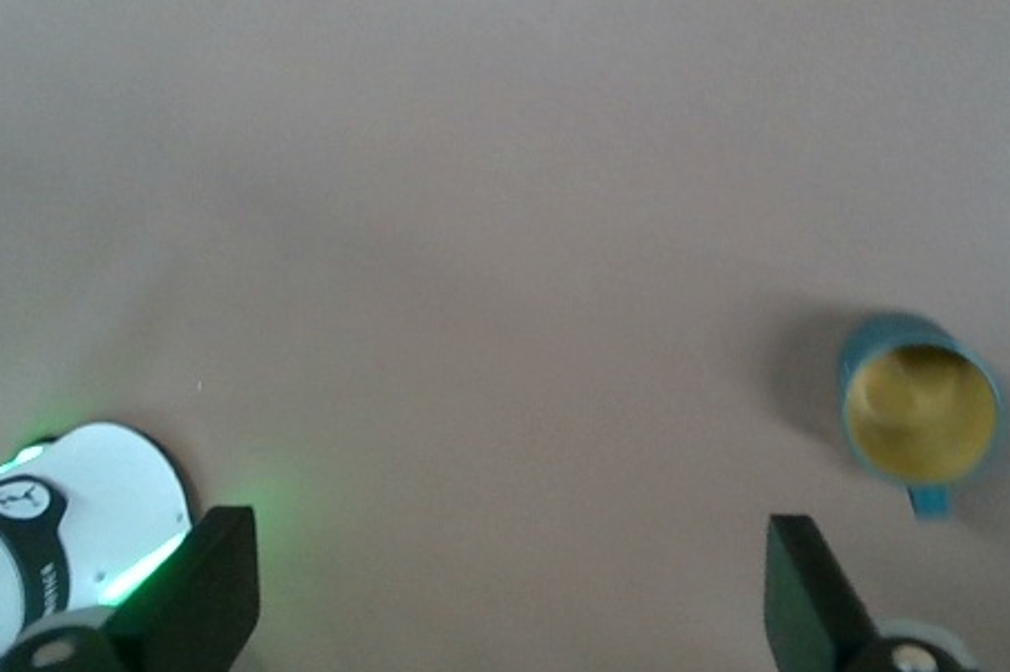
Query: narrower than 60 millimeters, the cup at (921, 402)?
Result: no
